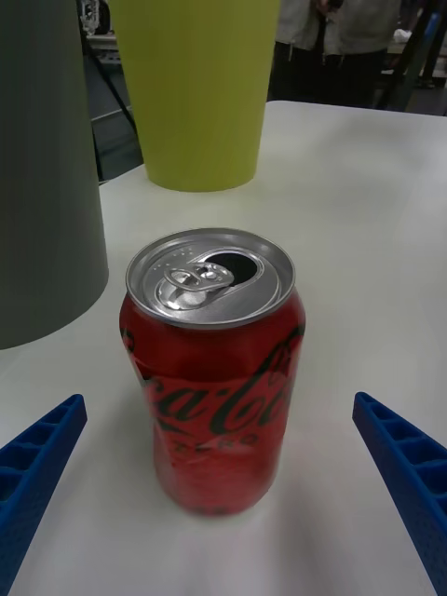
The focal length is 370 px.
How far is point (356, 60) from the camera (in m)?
1.336
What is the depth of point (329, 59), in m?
1.333
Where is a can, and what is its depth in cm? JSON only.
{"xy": [214, 368], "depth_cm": 10.6}
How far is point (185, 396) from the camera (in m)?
0.112
